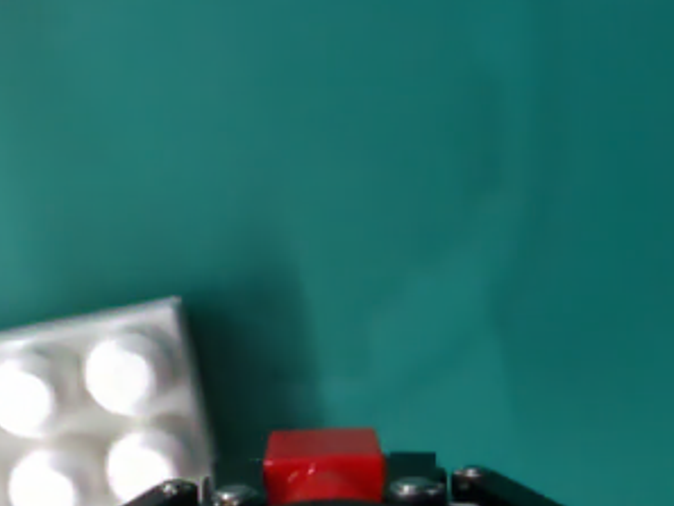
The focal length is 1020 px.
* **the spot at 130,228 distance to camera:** 35 cm.
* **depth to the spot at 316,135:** 35 cm.
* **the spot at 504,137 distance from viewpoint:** 35 cm.
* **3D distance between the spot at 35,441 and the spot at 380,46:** 17 cm.
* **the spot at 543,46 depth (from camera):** 35 cm.
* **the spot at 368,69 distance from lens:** 35 cm.
